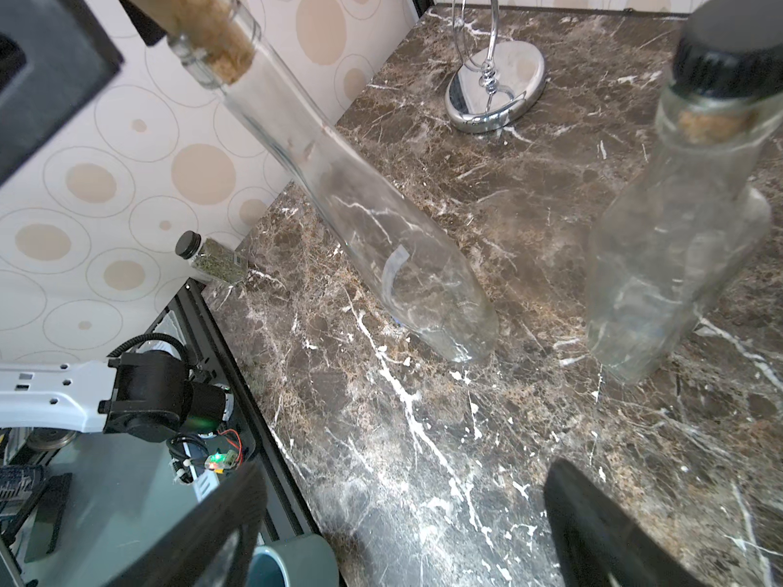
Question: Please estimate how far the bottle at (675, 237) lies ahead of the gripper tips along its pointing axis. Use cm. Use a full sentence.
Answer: Counting only the direction the gripper points, the bottle at (675, 237) is ahead of the jaw tips by 6.3 cm.

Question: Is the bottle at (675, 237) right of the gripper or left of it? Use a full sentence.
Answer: The lateral correction needed for the bottle at (675, 237) is to the right.

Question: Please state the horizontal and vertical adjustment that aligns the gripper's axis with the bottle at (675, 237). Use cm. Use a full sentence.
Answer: To center the bottle at (675, 237) on the tool axis, the gripper moves 10.5 cm right and 4.8 cm up.

